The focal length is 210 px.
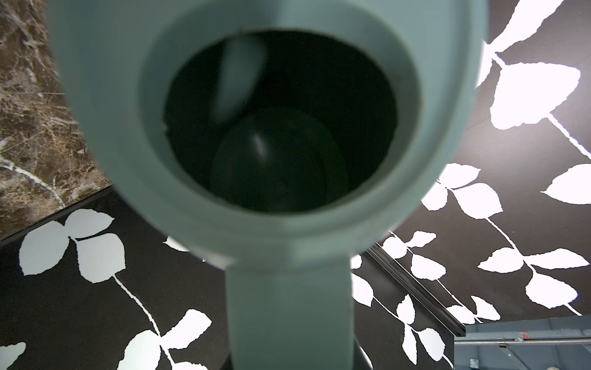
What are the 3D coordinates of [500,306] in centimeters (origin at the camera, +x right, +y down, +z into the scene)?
(57.3, 29.8, 56.9)

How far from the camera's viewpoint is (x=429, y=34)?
42 mm

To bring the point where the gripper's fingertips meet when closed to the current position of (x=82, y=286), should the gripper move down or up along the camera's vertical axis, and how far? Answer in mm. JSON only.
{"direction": "down", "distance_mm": 111}

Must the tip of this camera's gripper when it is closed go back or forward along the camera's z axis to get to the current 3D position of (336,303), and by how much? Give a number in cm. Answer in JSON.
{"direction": "back", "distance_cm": 4.7}

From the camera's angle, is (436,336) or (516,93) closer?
(436,336)

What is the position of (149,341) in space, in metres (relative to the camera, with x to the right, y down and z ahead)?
(-0.047, 0.046, 0.068)

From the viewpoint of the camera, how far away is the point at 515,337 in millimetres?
1434

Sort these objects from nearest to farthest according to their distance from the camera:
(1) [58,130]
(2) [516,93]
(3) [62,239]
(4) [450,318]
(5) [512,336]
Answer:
(1) [58,130] → (2) [516,93] → (3) [62,239] → (4) [450,318] → (5) [512,336]

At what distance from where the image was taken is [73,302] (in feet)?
1.179

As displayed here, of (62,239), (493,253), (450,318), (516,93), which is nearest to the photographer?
(516,93)

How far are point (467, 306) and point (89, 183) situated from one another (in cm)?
98.1

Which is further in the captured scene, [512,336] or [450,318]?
[512,336]

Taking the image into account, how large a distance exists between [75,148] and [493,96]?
26.92 inches

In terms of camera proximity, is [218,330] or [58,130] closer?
[58,130]

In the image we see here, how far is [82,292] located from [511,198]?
84.8 centimetres

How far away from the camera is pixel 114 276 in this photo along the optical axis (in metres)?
0.399

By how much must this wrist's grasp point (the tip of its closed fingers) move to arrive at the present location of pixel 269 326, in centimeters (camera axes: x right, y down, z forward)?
(-0.6, -2.2, -4.8)

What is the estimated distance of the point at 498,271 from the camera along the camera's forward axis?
0.522 meters

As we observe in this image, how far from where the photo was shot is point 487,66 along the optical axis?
1.170 ft

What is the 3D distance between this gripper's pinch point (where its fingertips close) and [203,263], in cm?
44.3

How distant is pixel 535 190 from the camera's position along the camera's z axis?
0.403m

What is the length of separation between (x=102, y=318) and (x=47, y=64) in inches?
14.69

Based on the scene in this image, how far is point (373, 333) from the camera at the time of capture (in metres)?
0.558

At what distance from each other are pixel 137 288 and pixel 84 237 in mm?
141

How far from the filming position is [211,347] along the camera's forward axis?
0.407 meters

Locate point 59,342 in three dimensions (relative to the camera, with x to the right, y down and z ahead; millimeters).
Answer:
(-376, 227, 332)

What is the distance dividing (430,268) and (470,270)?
9.4 centimetres
